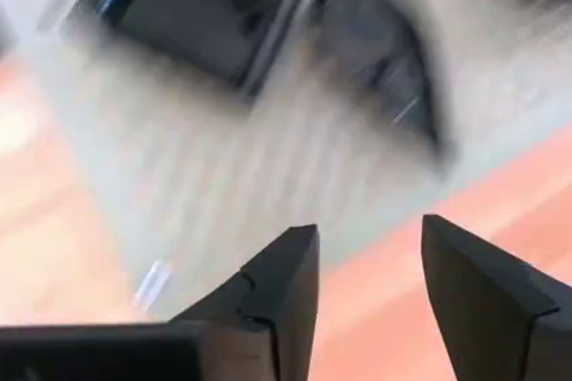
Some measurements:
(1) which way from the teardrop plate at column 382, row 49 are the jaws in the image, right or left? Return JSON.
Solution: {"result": "left"}
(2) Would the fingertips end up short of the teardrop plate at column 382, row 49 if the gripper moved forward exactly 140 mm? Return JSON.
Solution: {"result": false}
